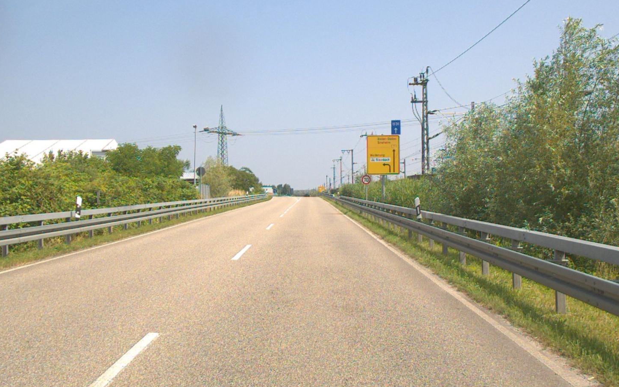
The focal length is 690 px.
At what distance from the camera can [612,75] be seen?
14.6 m

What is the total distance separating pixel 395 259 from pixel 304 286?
4.45 metres

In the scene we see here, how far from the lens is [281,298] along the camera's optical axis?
31.3 feet

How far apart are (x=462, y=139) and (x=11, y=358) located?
55.8 feet

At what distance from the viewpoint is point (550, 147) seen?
15.0 metres

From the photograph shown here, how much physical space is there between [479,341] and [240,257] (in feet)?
28.5

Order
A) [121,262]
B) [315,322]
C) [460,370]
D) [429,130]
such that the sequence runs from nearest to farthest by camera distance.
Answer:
[460,370] → [315,322] → [121,262] → [429,130]

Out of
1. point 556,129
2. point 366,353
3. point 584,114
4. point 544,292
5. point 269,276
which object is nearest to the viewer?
point 366,353

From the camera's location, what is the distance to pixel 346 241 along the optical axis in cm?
1950

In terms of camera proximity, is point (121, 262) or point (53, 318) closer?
point (53, 318)

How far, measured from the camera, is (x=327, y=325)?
773 centimetres

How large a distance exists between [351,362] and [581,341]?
2.22 m

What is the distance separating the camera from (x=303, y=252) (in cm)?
1623

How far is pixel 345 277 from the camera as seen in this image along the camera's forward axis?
11838 mm

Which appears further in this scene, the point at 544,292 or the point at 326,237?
the point at 326,237

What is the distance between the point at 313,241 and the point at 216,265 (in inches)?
256

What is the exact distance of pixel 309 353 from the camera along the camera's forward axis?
6.46 metres

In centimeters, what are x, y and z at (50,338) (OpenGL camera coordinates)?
(-260, -138, -697)

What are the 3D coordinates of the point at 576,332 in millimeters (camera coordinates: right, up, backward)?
(2643, -1309, -6758)

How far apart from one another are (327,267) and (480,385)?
26.1 ft

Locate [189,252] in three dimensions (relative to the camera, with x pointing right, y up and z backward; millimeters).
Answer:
(-2771, -1313, -16068)

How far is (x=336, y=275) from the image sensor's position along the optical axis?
12.0 meters
